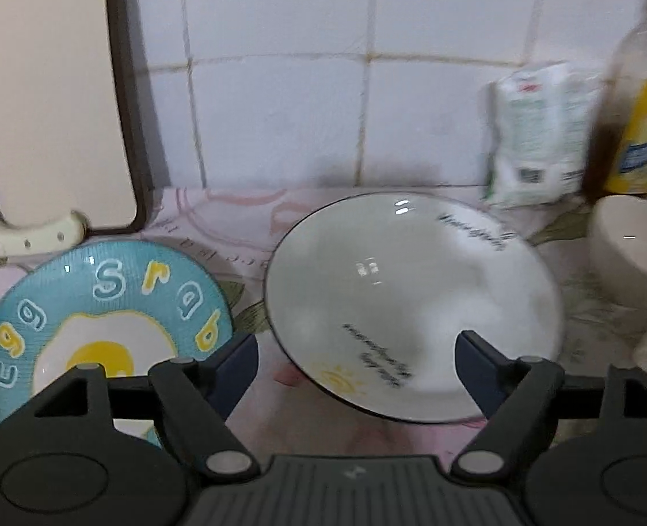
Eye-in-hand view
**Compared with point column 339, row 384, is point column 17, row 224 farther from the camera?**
yes

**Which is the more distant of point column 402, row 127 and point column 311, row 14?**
point column 402, row 127

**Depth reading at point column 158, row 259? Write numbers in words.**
thirty centimetres

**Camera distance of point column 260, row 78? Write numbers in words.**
thirty-four centimetres

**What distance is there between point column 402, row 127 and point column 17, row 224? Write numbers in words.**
thirty-eight centimetres

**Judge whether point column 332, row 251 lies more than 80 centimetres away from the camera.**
no

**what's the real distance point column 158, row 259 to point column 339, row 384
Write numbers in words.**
sixteen centimetres

